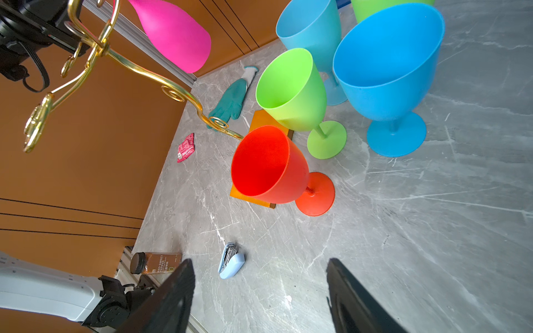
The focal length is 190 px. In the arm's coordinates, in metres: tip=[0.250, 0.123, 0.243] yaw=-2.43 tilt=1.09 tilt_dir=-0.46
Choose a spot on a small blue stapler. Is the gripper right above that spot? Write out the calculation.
Small blue stapler: pixel (232, 260)
Where the gripper would land: (358, 265)
Gap right in the picture ≈ -0.218 m
Gap up in the picture ≈ 0.010 m
Picture right, in the arm's axes = (cos(yaw), sin(yaw)) = (cos(-2.43), sin(-2.43)) = (-0.757, -0.653)
Picture up, in the arm's axes = (-sin(yaw), cos(yaw)) = (0.653, -0.757)
Move = gap right × picture right + gap up × picture up = -0.218 × (-0.757, -0.653) + 0.010 × (0.653, -0.757) = (0.172, 0.135) m
Target = tip + move = (0.250, 0.123) + (0.172, 0.135) = (0.422, 0.258) m
Distance to move = √(0.172² + 0.135²) = 0.219 m
Lined up (within 0.02 m)? 0.219 ≥ 0.02, so no
